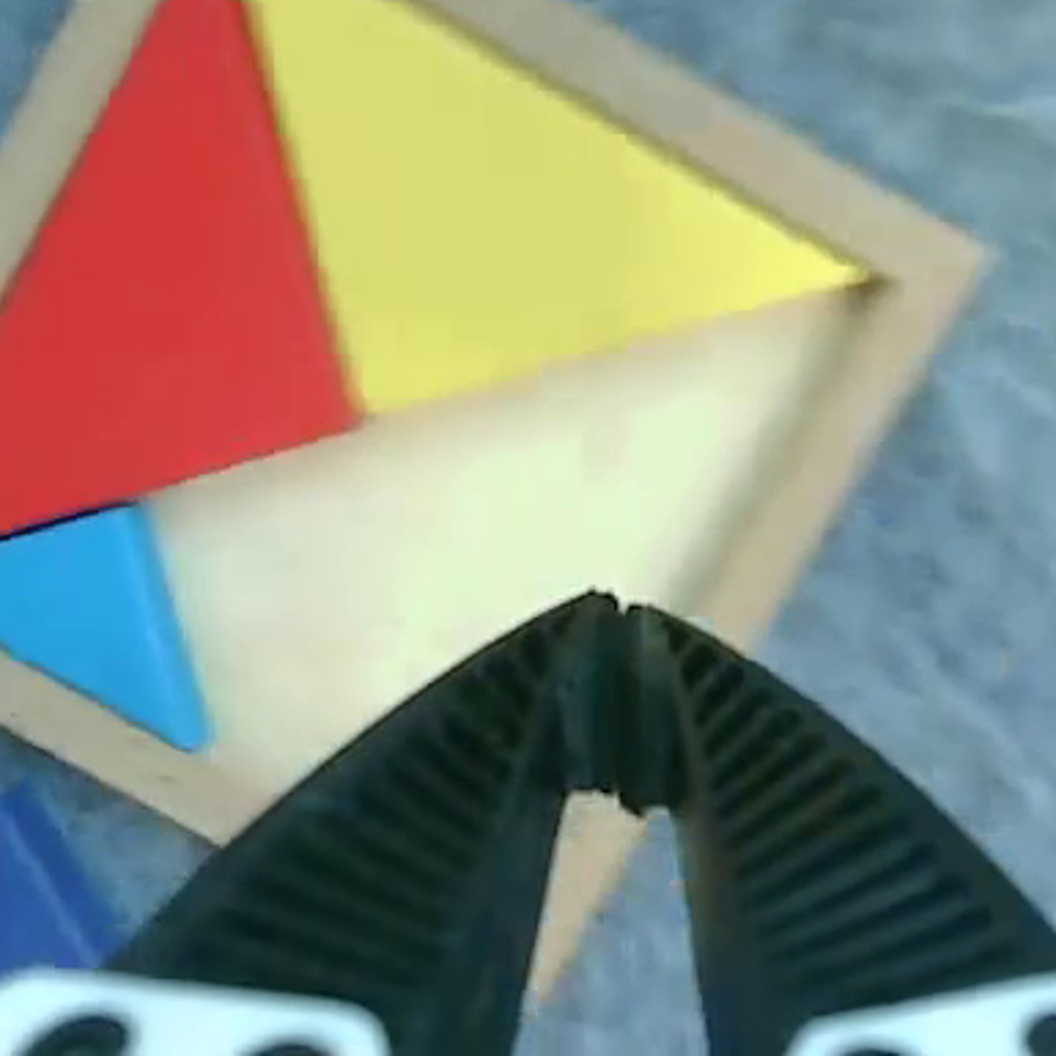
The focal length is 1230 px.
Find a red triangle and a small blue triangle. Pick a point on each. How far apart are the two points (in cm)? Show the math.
Red triangle: at (154, 355), depth ≈ 16.3 cm
Small blue triangle: at (69, 596), depth ≈ 16.6 cm
Difference across the image ≈ 3.4 cm
Depth difference = 16.6 − 16.3 = 0.3 cm
Straight-line distance = √(difference across the image² + depth difference²) = √(3.4² + 0.3²) = 3.4 cm
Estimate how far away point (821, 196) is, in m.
0.163
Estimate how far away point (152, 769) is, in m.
0.168
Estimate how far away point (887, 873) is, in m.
0.088
